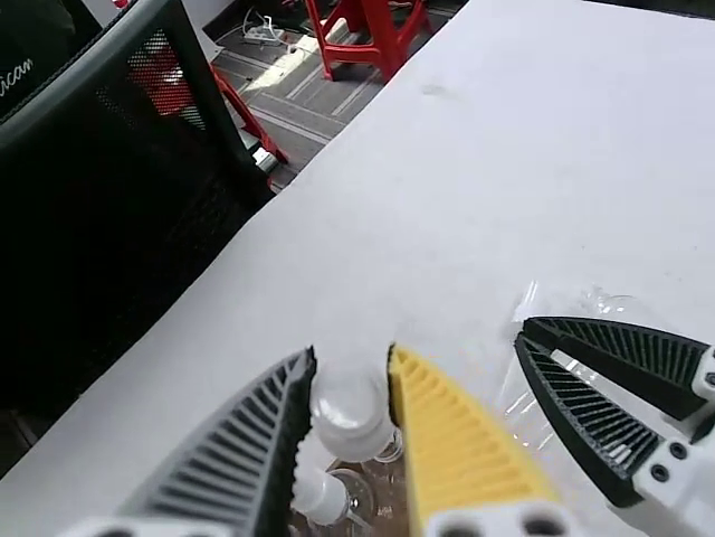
the point at 646,27-the point at 237,44 closer to camera: the point at 646,27
lens-to-point at 306,66 distance: 215.3 cm
farther from lens, the point at 244,214 or the point at 32,477: the point at 244,214
the point at 306,66 ↔ the point at 244,214 distance: 165.5 cm
viewer distance to the point at 589,511: 33.0 cm
viewer distance to the point at 560,111: 55.1 cm
distance the point at 589,511 to the point at 237,44: 252.6 cm
